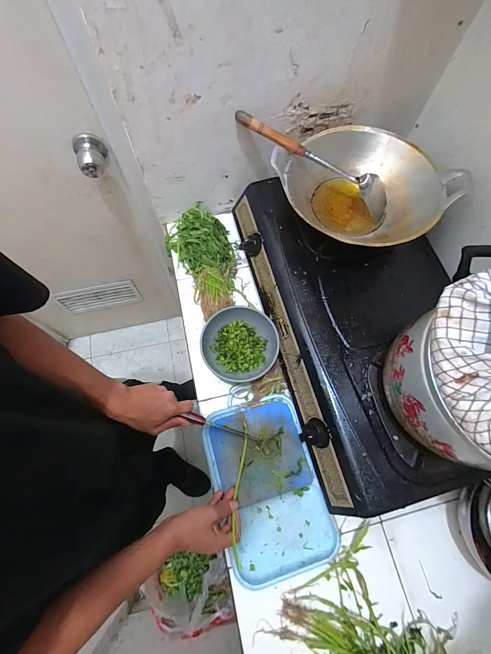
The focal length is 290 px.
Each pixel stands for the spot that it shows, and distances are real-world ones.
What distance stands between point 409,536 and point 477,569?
12.1 cm

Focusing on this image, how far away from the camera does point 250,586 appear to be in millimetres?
506

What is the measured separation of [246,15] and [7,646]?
0.835m

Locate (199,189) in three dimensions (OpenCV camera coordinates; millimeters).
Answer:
(-109, -325, 693)

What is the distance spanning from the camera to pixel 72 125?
0.573m

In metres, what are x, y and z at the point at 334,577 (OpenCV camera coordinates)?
(0.159, 0.447, 0.521)

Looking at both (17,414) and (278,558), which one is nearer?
(17,414)

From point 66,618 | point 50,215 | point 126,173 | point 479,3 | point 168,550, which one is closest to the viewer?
point 66,618

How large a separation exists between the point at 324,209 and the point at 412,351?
36.2cm

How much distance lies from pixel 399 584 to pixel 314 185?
0.774m

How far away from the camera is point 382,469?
0.483 metres

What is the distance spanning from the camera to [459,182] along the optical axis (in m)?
0.522

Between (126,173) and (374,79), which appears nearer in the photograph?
(374,79)

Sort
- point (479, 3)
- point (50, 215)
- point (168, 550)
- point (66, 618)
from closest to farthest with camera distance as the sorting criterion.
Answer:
point (66, 618) → point (168, 550) → point (479, 3) → point (50, 215)

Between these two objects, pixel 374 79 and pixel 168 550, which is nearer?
pixel 168 550

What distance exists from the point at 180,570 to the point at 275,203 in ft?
3.461

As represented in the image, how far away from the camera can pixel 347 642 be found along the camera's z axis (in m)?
0.482

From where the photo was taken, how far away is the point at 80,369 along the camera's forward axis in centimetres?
43.8

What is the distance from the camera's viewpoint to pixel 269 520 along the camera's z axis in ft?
1.795

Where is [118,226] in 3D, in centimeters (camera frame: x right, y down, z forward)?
(-36.2, -28.7, 83.8)

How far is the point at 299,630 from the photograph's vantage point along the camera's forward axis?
19.38 inches

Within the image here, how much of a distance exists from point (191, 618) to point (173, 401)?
0.735 metres

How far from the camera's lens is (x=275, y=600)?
507 millimetres
